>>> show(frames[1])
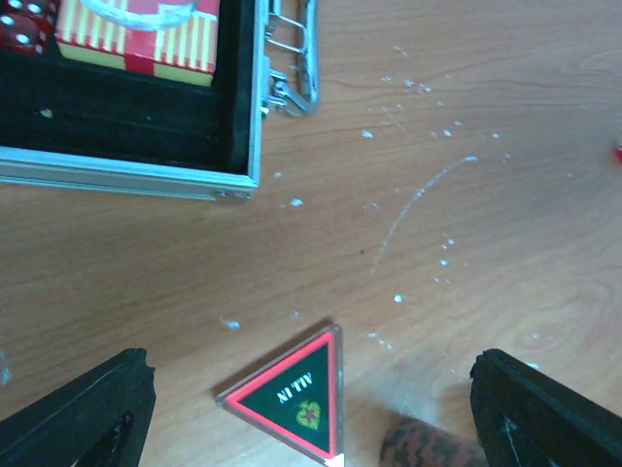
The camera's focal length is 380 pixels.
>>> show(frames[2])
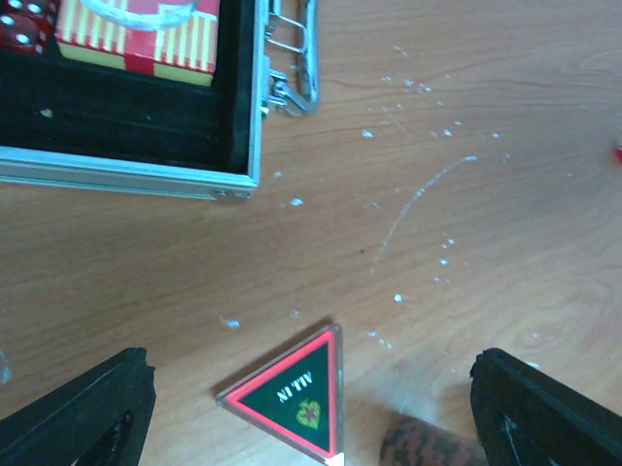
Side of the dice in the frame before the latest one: left.
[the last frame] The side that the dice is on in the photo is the left.
